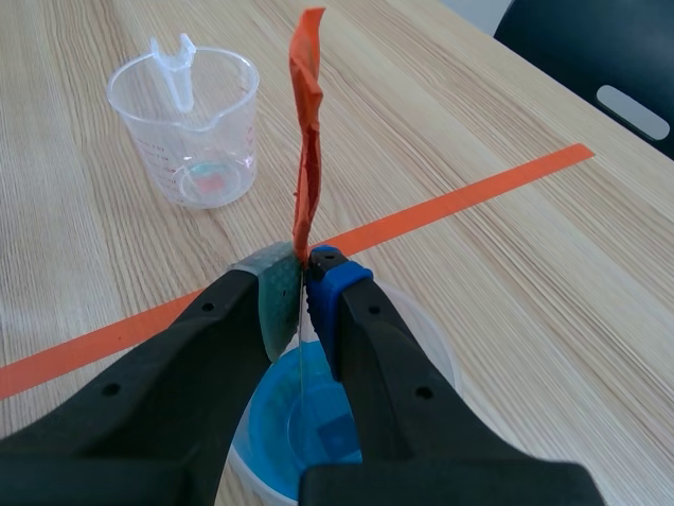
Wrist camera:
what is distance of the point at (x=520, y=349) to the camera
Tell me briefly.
Close to 25.8 cm.
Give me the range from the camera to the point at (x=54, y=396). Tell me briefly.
About 22.9 cm from the camera.
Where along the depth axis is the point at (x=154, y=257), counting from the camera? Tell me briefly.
28.7 cm from the camera.
